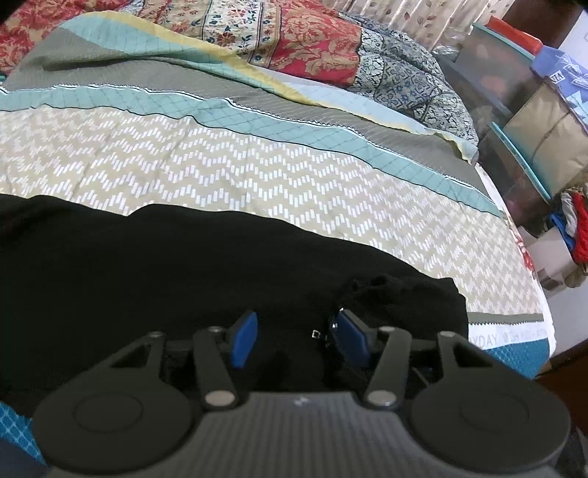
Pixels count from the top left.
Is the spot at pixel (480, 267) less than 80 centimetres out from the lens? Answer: yes
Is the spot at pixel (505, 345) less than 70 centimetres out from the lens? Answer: yes
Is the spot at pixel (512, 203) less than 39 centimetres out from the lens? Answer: no
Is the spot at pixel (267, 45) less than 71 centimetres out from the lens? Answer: yes
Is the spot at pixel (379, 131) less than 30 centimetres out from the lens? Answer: no
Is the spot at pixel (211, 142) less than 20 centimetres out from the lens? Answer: no
